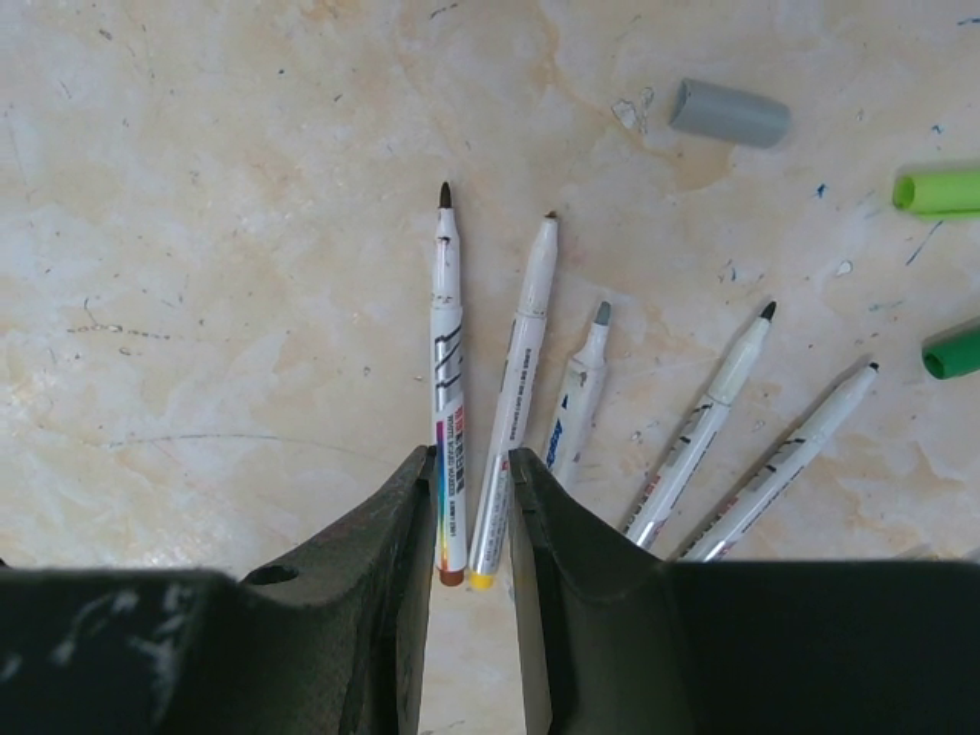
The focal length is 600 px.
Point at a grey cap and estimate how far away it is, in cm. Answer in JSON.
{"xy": [712, 111], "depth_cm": 16.1}
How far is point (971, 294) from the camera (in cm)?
18.9
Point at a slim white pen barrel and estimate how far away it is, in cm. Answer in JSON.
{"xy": [654, 506], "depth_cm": 20.2}
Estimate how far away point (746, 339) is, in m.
0.188
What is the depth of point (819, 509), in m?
0.213
